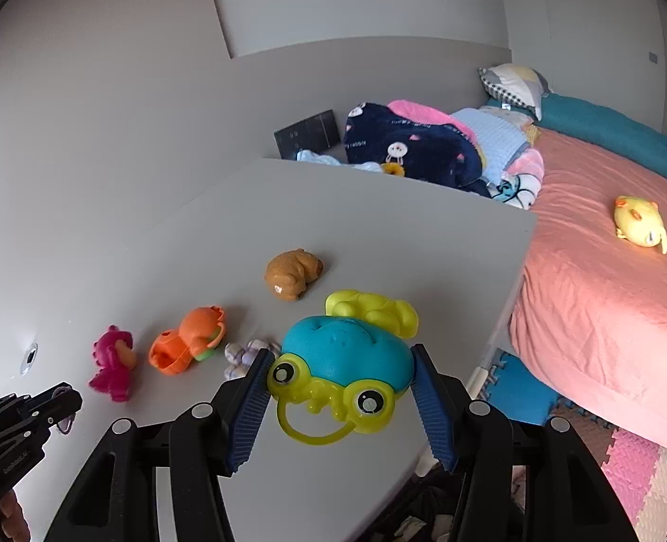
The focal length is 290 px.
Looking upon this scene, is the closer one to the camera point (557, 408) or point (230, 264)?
point (230, 264)

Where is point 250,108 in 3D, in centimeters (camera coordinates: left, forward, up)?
(16.0, 47.7, 31.1)

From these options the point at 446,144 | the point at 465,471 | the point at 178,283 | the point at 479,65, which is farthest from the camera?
the point at 479,65

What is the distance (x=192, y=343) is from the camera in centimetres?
18.4

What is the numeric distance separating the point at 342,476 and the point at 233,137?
539 millimetres

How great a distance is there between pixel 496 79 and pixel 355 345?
1.761m

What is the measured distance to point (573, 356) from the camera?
54.8 cm

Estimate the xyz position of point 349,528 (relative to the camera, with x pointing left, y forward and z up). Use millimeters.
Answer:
(-7, 104, -131)

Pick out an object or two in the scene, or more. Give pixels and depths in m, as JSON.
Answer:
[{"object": "blue-and-green frog toy", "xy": [341, 365], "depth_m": 0.100}]

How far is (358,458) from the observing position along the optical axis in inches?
5.26

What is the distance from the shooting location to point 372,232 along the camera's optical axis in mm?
275

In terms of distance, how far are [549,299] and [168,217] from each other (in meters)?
0.824

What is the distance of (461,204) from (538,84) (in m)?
1.735

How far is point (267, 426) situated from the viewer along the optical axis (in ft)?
0.513

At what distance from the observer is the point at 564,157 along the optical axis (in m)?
0.896

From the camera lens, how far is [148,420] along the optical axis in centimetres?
16.7

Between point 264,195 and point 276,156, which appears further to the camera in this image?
point 276,156

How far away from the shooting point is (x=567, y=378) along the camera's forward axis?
0.589 m
